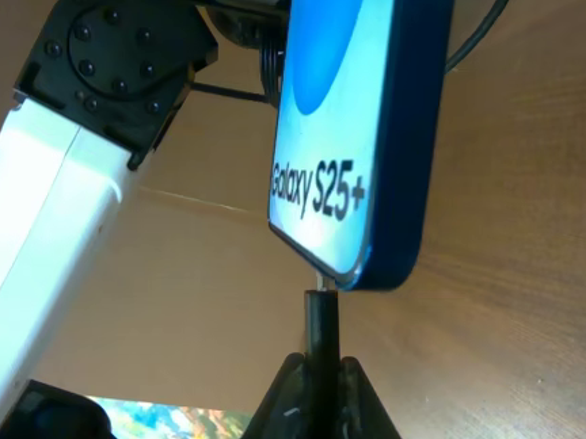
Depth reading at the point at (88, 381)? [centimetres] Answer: approx. 82.4 centimeters
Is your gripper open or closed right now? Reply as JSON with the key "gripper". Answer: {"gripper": "closed"}
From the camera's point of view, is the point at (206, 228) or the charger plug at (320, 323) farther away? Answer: the point at (206, 228)
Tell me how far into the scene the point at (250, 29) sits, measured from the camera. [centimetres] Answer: approx. 19.1 centimeters
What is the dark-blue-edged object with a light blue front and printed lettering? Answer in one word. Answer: Phone
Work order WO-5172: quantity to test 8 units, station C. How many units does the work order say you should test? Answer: The work order says to test 8 units.
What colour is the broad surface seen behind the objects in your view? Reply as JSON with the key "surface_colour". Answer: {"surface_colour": "brown"}
